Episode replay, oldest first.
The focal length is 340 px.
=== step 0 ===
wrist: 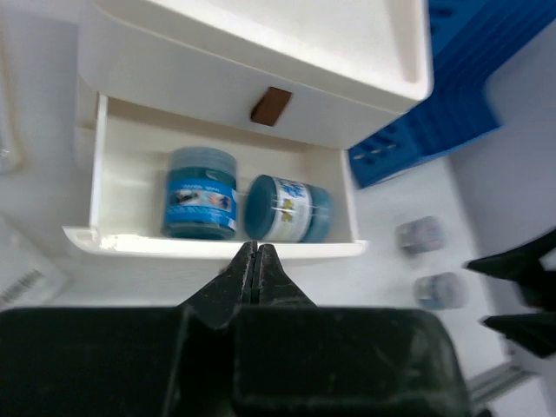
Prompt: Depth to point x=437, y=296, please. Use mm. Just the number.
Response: 556

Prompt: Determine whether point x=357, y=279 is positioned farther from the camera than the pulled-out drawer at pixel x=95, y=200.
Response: yes

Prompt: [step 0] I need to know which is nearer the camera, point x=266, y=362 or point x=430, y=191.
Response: point x=266, y=362

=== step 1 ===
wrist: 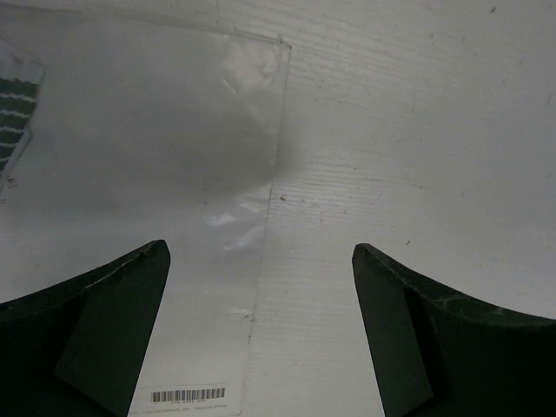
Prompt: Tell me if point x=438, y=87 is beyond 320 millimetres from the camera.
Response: no

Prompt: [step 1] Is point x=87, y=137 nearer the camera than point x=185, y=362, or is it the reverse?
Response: point x=87, y=137

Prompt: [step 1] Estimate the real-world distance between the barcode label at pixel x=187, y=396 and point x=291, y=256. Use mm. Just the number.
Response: 138

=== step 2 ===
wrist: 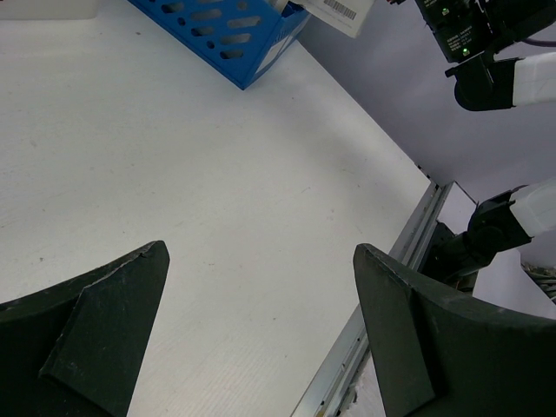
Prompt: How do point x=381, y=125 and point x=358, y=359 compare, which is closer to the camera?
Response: point x=358, y=359

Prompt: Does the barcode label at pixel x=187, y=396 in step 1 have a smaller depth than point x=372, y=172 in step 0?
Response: yes

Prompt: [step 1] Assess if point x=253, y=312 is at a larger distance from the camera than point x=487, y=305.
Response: yes

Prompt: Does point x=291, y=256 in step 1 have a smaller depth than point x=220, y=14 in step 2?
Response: yes

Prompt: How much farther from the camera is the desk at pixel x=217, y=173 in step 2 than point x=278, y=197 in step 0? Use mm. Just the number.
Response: 111

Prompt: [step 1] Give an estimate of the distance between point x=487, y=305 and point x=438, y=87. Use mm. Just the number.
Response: 149

